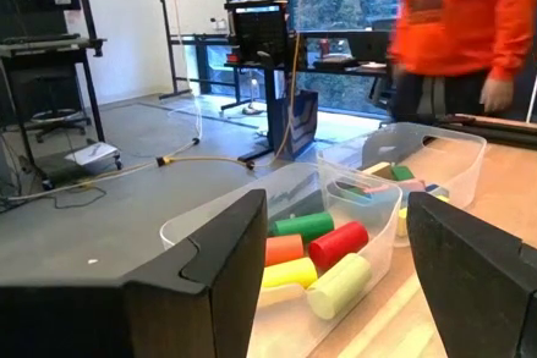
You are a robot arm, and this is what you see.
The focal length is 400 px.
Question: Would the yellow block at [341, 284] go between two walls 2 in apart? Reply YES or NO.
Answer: YES

